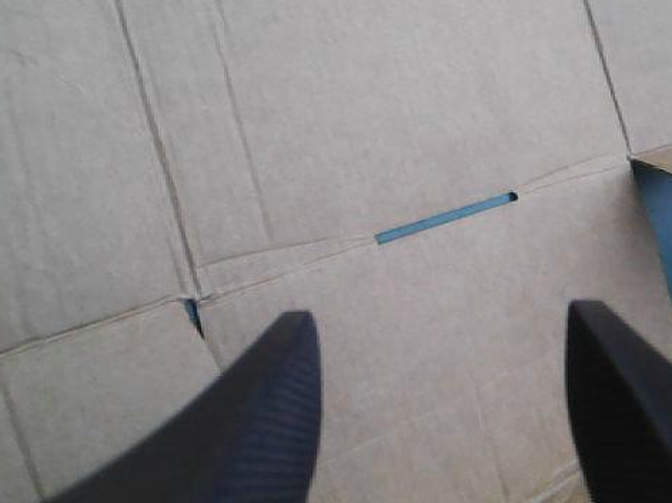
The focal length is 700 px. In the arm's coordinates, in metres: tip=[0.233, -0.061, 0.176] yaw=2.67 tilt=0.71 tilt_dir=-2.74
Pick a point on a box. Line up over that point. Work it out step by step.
Box: at (385, 52)
Going straight down, the gripper lands at: (266, 329)
Error right in the image ≈ 0.042 m
Error up in the image ≈ 0.096 m
Image right, in the arm's axes = (cos(yaw), sin(yaw)) = (cos(2.67), sin(2.67)) = (-0.891, 0.454)
Image up, in the arm's axes = (-sin(yaw), cos(yaw)) = (-0.454, -0.891)
Move = error right · image right + error up · image up = 0.042 · (-0.891, 0.454) + 0.096 · (-0.454, -0.891) = (-0.081, -0.066) m
Target = tip + move = (0.233, -0.061) + (-0.081, -0.066) = (0.152, -0.127) m
Length of the move = √((-0.081)² + (-0.066)²) = 0.104 m
Already lined up (within 0.02 m)? 0.104 ≥ 0.02, so no
